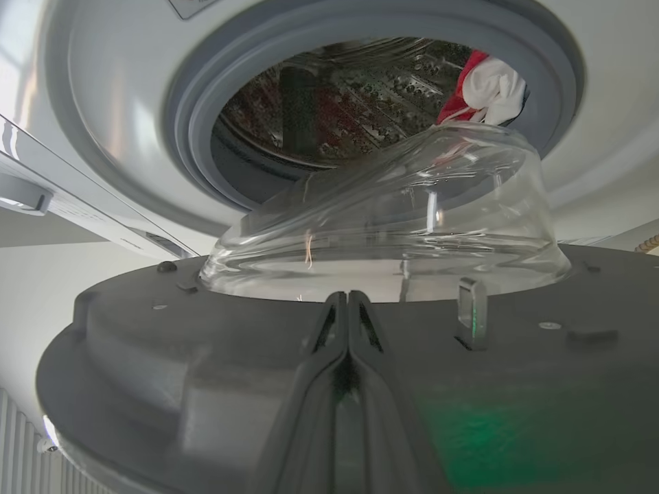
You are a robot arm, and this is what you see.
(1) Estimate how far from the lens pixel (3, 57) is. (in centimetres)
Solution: About 16.3 centimetres from the camera.
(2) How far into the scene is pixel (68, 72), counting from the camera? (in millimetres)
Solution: Roughly 178 millimetres.
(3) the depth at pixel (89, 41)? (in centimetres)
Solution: That's 16.3 centimetres.
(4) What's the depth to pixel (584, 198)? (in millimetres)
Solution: It's 385 millimetres away.
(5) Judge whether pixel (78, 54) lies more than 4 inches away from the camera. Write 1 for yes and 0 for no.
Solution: 1
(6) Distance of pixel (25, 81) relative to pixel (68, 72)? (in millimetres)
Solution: Around 27 millimetres, point to point.
